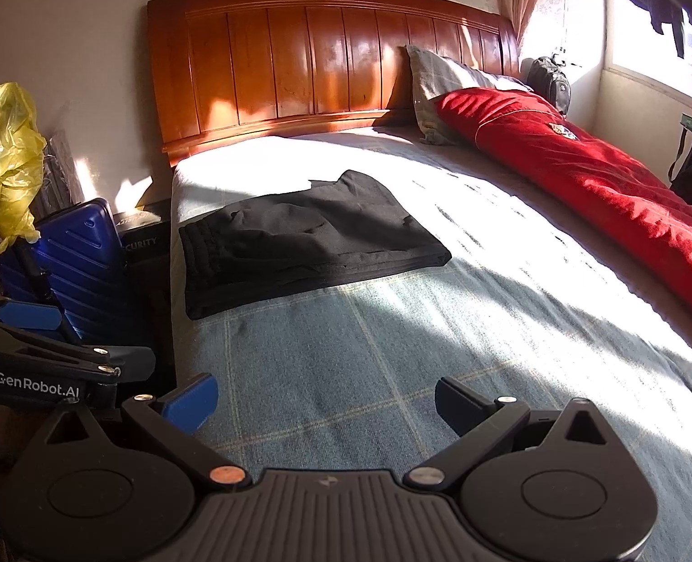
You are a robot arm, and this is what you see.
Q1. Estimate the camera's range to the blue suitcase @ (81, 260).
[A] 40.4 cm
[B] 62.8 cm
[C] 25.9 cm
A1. [B] 62.8 cm

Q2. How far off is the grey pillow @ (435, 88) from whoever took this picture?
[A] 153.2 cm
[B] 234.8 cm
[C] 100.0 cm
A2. [C] 100.0 cm

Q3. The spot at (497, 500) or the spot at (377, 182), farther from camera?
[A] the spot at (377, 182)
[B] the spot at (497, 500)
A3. [A] the spot at (377, 182)

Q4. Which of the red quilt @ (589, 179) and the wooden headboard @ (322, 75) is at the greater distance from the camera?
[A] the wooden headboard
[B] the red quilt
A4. [A] the wooden headboard

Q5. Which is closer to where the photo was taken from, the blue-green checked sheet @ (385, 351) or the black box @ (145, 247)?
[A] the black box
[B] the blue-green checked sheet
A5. [B] the blue-green checked sheet

